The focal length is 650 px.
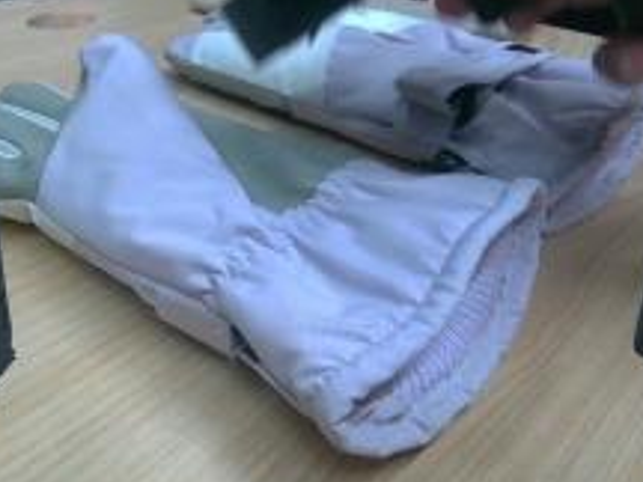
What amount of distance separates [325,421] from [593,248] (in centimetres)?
14.3

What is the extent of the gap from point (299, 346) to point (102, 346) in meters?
0.067

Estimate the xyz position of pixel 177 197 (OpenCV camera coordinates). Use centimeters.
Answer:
(-4.3, -1.3, 18.9)

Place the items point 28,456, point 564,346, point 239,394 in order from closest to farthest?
point 28,456 → point 239,394 → point 564,346

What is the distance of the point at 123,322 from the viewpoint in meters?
0.194

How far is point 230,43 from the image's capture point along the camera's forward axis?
1.090 ft

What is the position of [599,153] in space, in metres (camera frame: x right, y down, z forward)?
(0.100, -0.032, 0.243)

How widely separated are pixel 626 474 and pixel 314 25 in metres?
0.144

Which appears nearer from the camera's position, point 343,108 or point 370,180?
point 370,180

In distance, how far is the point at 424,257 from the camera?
0.575 ft

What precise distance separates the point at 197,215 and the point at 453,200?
0.074 m

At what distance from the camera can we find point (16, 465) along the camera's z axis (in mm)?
150

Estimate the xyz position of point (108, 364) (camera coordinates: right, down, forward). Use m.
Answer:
(-0.060, 0.035, 0.179)

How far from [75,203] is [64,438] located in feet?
0.236

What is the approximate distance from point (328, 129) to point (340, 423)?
7.34 inches

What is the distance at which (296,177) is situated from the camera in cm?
24.4

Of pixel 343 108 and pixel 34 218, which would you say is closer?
pixel 34 218

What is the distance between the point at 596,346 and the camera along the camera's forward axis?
20.1cm

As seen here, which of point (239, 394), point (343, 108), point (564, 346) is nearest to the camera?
point (239, 394)

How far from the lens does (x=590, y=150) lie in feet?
0.793

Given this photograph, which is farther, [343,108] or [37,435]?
[343,108]

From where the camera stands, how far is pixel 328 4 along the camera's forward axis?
18.6cm

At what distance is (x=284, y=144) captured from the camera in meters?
0.269
